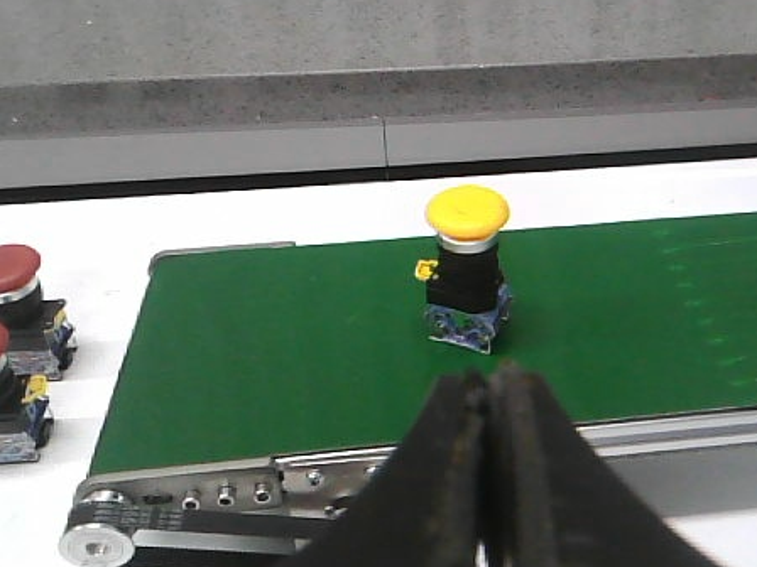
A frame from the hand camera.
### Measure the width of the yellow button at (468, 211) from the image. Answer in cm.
Approximately 3.7 centimeters.

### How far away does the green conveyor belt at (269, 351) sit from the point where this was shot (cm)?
It's 40.0 centimeters away.

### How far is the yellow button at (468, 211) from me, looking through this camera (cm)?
Roughly 36.8 centimeters.

